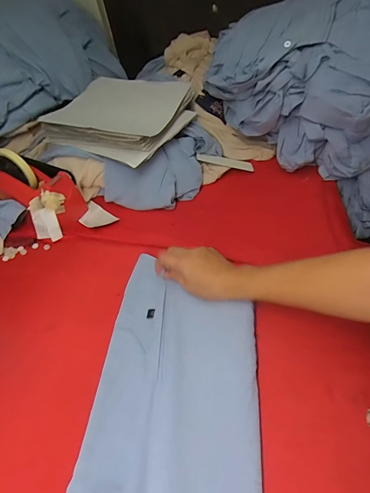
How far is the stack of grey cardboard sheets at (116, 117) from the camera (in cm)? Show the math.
Edge pixels: (37, 119), (186, 126)
True span ≈ 31.9 cm
Apparent span = √((186 - 37)² + (126 - 119)²) = 149 px
Focal length ≈ 340 px
Depth = focal length · true span / apparent span = 340 · 31.9 / 149 = 72.8 cm
